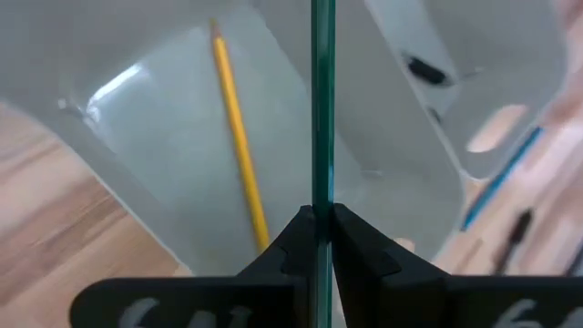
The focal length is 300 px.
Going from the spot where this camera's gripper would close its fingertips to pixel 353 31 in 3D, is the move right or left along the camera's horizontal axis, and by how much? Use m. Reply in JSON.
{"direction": "right", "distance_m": 0.020}

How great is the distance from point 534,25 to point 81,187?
309 millimetres

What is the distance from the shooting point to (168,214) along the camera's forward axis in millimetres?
175

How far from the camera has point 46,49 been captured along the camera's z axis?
0.493ft

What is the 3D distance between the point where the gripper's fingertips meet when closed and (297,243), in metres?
0.04

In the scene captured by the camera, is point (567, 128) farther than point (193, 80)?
Yes

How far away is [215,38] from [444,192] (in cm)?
16.5

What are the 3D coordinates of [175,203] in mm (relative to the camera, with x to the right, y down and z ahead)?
(-71, 22, 177)

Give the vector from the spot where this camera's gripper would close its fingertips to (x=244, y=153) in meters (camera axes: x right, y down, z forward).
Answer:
(-0.042, -0.028, 0.078)

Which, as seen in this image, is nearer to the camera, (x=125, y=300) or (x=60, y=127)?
(x=125, y=300)

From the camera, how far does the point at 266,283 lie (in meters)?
0.04

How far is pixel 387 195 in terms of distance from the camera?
0.21m

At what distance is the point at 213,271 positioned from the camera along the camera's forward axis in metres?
0.18

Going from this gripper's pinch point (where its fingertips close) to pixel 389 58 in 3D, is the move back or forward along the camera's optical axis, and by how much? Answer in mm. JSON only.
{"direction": "forward", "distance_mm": 33}

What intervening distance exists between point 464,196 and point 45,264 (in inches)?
8.95

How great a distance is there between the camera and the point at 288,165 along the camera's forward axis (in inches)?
8.10

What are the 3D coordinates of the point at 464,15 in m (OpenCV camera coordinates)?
(0.135, -0.121, 0.233)

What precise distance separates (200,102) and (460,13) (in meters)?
0.21

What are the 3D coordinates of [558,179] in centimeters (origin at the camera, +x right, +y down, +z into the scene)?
(31.9, 1.6, 35.2)

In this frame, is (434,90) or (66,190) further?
(434,90)

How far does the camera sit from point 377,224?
0.21 meters

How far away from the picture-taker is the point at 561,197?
35.5 cm

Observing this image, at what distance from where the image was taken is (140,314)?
0.04 meters

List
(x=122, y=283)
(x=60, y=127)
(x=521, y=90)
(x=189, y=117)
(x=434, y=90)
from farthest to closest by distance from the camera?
(x=434, y=90) → (x=521, y=90) → (x=189, y=117) → (x=60, y=127) → (x=122, y=283)

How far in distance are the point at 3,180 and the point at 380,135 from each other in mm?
203

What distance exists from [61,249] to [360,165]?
189 millimetres

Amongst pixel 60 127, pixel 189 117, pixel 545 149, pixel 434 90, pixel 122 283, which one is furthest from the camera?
pixel 545 149
